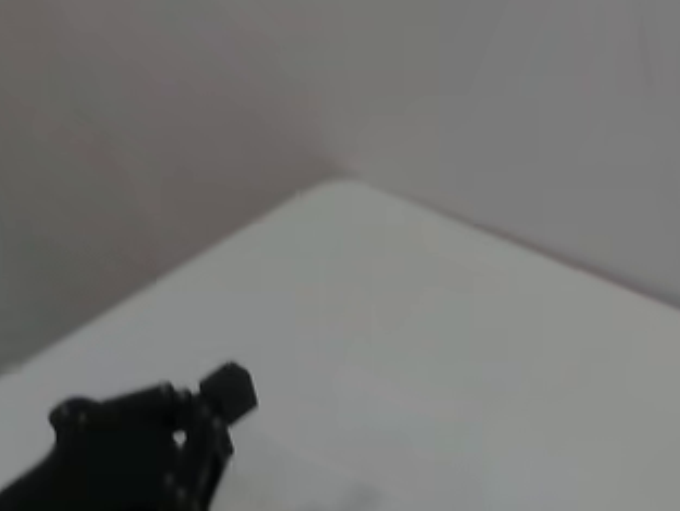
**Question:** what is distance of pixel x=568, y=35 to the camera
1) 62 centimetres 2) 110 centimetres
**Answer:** 1)

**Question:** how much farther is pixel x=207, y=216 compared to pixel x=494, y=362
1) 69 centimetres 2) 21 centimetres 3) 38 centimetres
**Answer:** 3)

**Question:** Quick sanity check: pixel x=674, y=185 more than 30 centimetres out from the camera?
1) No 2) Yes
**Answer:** 2)

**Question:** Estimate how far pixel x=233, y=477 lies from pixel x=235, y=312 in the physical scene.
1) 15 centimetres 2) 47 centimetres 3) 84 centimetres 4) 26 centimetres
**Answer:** 1)

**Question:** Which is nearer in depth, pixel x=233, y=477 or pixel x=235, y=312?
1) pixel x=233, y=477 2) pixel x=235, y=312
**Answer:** 1)

